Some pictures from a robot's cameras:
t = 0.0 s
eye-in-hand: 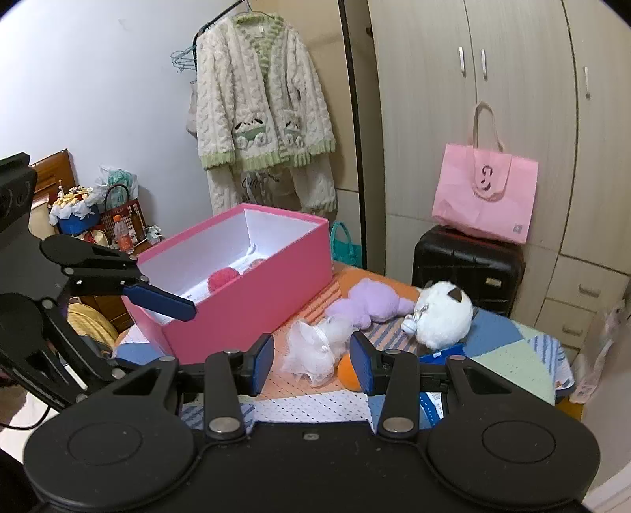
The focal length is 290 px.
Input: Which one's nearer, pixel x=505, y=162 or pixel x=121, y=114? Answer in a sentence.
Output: Looking at pixel x=505, y=162 and pixel x=121, y=114, what sits nearer the lens is pixel x=505, y=162.
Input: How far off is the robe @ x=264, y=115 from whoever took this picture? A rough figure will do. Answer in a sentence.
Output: The camera's distance to the robe @ x=264, y=115 comes out to 37 inches.
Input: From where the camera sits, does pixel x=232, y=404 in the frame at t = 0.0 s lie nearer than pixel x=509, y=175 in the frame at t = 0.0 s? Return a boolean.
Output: True
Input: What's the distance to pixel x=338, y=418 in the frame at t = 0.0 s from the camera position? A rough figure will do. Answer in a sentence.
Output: The z-distance from the camera to pixel x=338, y=418 in the frame at t = 0.0 s is 11 inches.
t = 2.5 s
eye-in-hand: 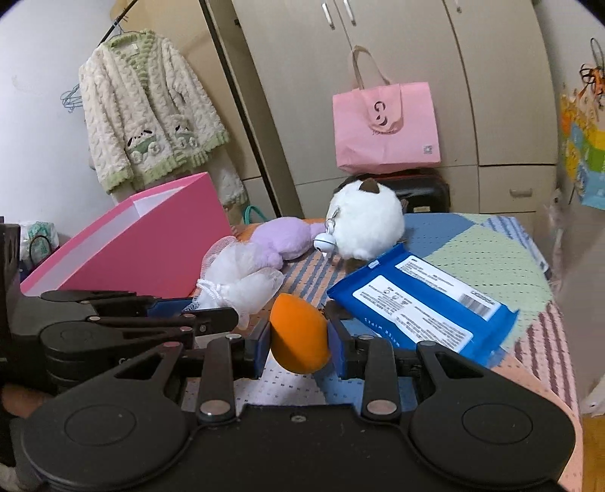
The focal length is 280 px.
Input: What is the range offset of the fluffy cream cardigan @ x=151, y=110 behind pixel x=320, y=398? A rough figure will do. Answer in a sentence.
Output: The extra depth of the fluffy cream cardigan @ x=151, y=110 over pixel x=320, y=398 is 26 inches.
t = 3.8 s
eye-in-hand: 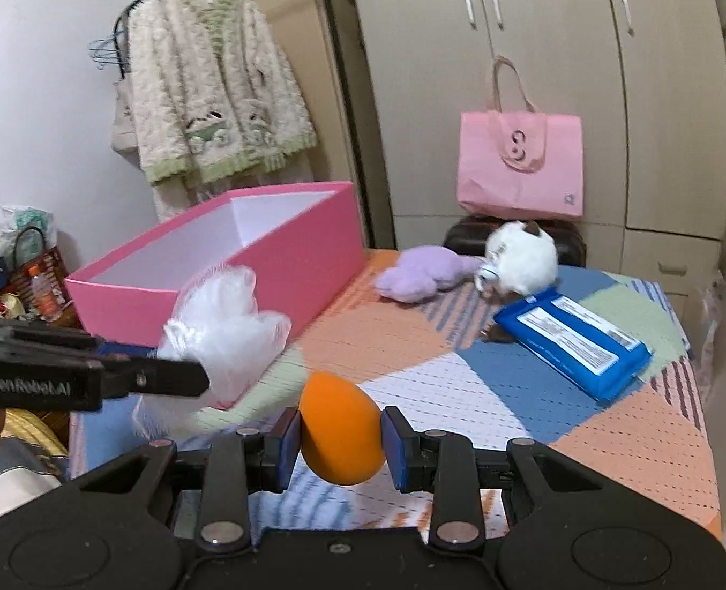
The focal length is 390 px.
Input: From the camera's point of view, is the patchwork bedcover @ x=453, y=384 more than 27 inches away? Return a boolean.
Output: False
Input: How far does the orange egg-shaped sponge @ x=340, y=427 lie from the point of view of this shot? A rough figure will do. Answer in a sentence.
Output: The orange egg-shaped sponge @ x=340, y=427 appears at a camera distance of 5 inches.
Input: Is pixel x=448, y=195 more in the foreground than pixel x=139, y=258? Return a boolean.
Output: False
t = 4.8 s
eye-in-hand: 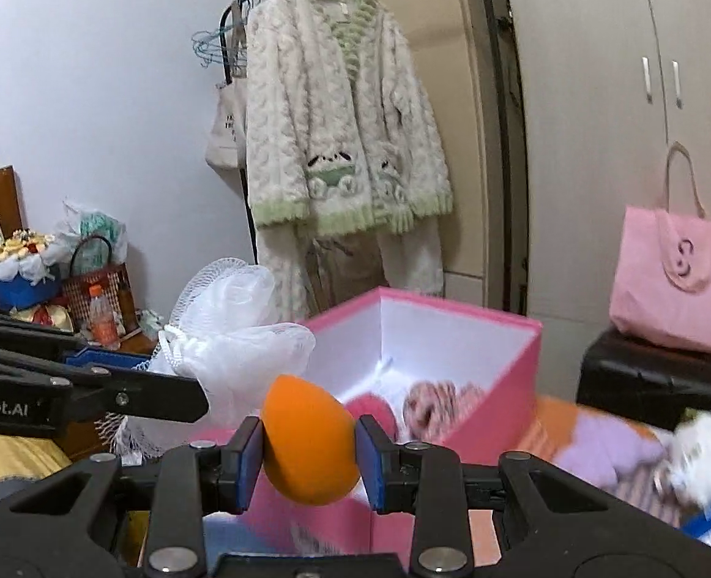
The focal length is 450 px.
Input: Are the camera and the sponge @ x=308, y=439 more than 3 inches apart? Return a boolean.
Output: True
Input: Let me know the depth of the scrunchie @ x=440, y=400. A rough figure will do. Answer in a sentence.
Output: The picture puts the scrunchie @ x=440, y=400 at a depth of 17 inches.
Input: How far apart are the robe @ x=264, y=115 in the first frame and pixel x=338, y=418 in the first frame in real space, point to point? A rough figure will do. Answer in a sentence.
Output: The Euclidean distance from the robe @ x=264, y=115 in the first frame to pixel x=338, y=418 in the first frame measures 40 inches.
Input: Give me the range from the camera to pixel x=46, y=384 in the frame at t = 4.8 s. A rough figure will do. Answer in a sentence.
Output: The camera's distance to pixel x=46, y=384 in the frame at t = 4.8 s comes out to 4 inches.
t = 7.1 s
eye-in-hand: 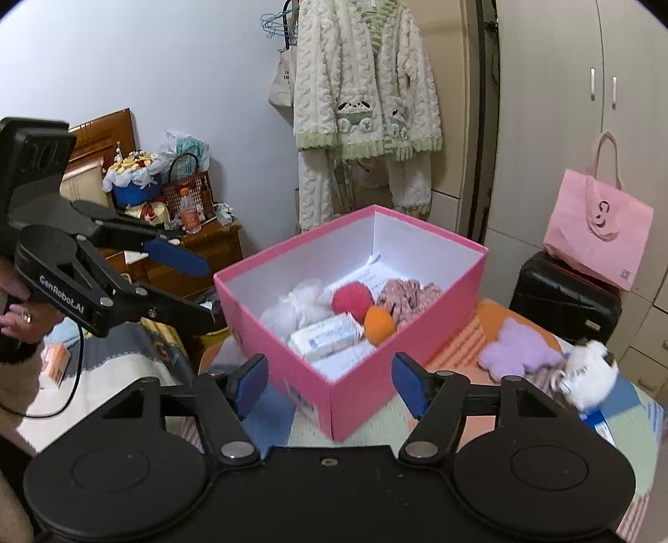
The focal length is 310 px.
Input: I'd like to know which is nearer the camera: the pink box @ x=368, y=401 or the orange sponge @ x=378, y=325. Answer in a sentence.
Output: In the depth comparison of the pink box @ x=368, y=401 and the orange sponge @ x=378, y=325, the closer one is the pink box.
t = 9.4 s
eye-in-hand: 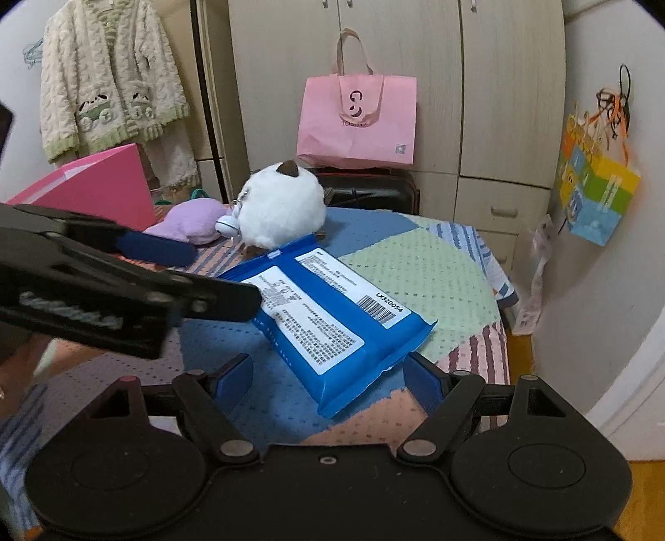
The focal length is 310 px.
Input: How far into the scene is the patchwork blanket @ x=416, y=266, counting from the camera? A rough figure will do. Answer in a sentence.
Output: In camera coordinates, the patchwork blanket @ x=416, y=266 has a depth of 9 inches.
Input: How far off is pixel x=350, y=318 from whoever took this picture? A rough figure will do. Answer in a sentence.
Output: In camera coordinates, pixel x=350, y=318 has a depth of 7 inches.
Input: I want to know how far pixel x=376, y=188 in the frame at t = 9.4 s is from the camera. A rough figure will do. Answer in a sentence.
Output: Looking through the camera, pixel x=376, y=188 in the frame at t = 9.4 s is about 29 inches away.
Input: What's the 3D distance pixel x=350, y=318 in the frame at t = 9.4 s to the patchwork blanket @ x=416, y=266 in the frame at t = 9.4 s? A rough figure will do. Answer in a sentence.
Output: The vector from pixel x=350, y=318 in the frame at t = 9.4 s to the patchwork blanket @ x=416, y=266 in the frame at t = 9.4 s has a length of 4 inches.
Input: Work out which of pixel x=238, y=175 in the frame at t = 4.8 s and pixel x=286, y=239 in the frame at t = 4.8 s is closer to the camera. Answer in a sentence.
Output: Of pixel x=238, y=175 in the frame at t = 4.8 s and pixel x=286, y=239 in the frame at t = 4.8 s, the one in front from the camera's view is pixel x=286, y=239 in the frame at t = 4.8 s.
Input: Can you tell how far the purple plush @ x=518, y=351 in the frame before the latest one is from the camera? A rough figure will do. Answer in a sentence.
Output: Looking through the camera, the purple plush @ x=518, y=351 in the frame before the latest one is about 13 inches away.
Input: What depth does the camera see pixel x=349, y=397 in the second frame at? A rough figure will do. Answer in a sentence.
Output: The picture puts pixel x=349, y=397 in the second frame at a depth of 6 inches.
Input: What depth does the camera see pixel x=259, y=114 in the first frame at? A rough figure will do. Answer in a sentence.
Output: Pixel x=259, y=114 in the first frame is at a depth of 37 inches.
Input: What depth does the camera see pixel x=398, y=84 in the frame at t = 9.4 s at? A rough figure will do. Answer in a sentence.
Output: The depth at pixel x=398, y=84 in the frame at t = 9.4 s is 26 inches.
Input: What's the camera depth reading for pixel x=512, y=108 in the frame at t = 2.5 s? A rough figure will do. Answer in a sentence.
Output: From where the picture was taken, pixel x=512, y=108 in the frame at t = 2.5 s is about 24 inches away.
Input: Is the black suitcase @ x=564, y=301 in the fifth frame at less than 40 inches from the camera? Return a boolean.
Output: True
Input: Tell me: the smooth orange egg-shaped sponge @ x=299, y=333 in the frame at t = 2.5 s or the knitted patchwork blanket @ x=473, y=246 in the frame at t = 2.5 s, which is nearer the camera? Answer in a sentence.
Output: Of the smooth orange egg-shaped sponge @ x=299, y=333 in the frame at t = 2.5 s and the knitted patchwork blanket @ x=473, y=246 in the frame at t = 2.5 s, the one in front from the camera's view is the smooth orange egg-shaped sponge.
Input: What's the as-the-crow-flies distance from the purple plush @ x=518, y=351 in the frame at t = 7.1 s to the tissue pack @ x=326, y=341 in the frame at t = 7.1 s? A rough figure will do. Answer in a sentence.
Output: The segment joining the purple plush @ x=518, y=351 in the frame at t = 7.1 s and the tissue pack @ x=326, y=341 in the frame at t = 7.1 s has a length of 9 inches.
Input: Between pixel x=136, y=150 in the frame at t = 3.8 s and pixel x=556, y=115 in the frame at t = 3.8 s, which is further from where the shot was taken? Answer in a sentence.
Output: Between pixel x=556, y=115 in the frame at t = 3.8 s and pixel x=136, y=150 in the frame at t = 3.8 s, the one lying at greater depth is pixel x=136, y=150 in the frame at t = 3.8 s.
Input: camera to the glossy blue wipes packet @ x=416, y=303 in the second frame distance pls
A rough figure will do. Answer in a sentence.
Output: The depth of the glossy blue wipes packet @ x=416, y=303 in the second frame is 7 inches.
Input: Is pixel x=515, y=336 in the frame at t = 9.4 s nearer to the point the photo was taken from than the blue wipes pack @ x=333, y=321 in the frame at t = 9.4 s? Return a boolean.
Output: False
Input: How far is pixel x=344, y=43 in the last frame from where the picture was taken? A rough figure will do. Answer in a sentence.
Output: Along the camera's viewing axis, pixel x=344, y=43 in the last frame is 27 inches out.
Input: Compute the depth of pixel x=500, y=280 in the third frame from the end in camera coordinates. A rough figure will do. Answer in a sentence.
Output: The estimated depth of pixel x=500, y=280 in the third frame from the end from the camera is 53 inches.
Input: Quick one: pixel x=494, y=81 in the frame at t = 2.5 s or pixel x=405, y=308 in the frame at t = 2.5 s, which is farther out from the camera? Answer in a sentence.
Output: Of pixel x=405, y=308 in the frame at t = 2.5 s and pixel x=494, y=81 in the frame at t = 2.5 s, the more remote from the camera is pixel x=494, y=81 in the frame at t = 2.5 s.
